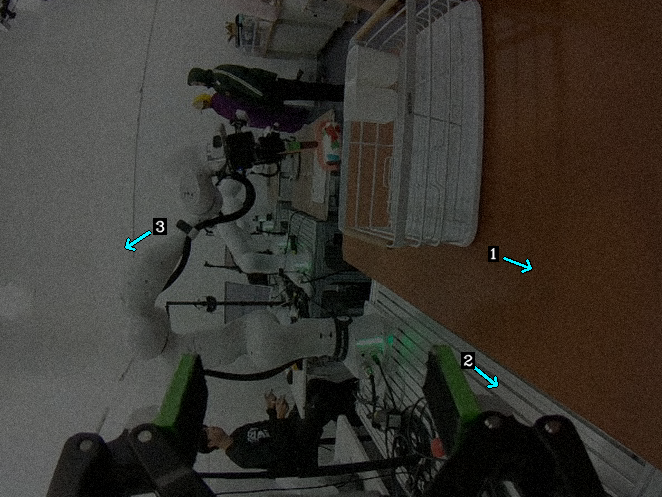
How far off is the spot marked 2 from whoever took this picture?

That's 0.65 m.

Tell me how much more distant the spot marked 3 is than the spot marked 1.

Roughly 2.95 m.

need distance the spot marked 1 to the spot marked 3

Estimated: 3.66 m.

